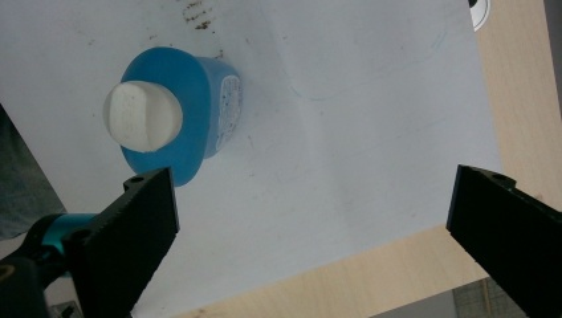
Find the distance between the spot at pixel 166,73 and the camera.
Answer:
approx. 0.154 m
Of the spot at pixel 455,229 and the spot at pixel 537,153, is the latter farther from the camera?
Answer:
yes
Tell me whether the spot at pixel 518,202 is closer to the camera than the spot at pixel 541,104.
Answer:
yes
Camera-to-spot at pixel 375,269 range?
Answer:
approx. 0.364 m
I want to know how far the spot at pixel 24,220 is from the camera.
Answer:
approx. 0.355 m
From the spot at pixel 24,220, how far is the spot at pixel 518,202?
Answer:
approx. 0.476 m
